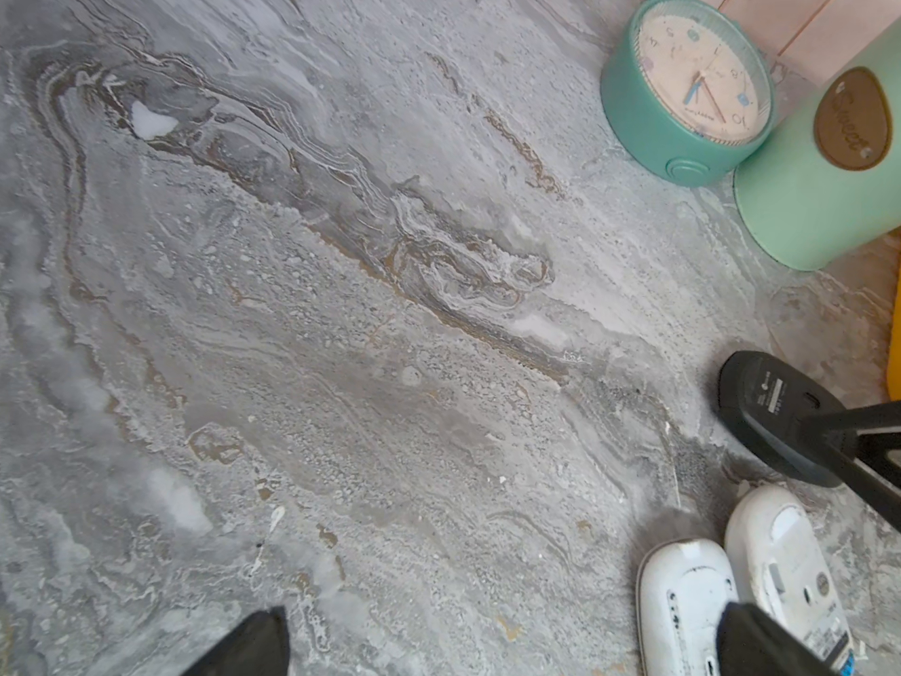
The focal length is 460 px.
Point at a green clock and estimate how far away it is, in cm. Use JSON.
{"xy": [688, 102], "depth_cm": 30.3}
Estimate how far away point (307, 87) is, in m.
0.261
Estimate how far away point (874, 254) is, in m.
0.377
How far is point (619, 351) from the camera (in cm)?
28.0
